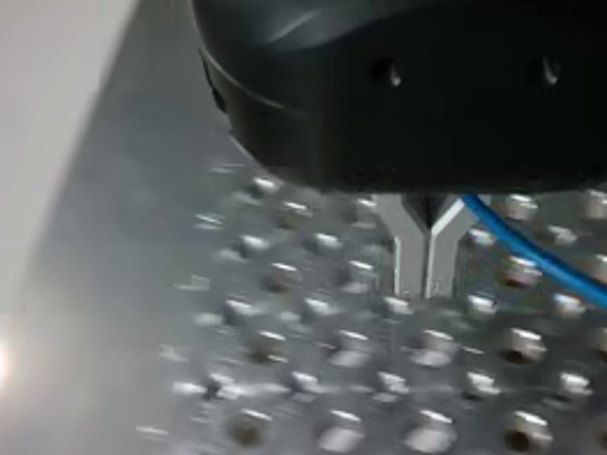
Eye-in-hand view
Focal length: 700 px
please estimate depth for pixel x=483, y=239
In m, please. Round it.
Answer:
~0.17m
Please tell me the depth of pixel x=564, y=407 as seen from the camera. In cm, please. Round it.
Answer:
~15cm
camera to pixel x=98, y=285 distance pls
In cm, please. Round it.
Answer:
~19cm
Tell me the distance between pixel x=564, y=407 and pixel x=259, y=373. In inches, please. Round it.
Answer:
~3in
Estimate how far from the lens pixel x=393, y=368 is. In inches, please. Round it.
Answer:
~6in
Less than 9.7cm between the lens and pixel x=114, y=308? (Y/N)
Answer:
N
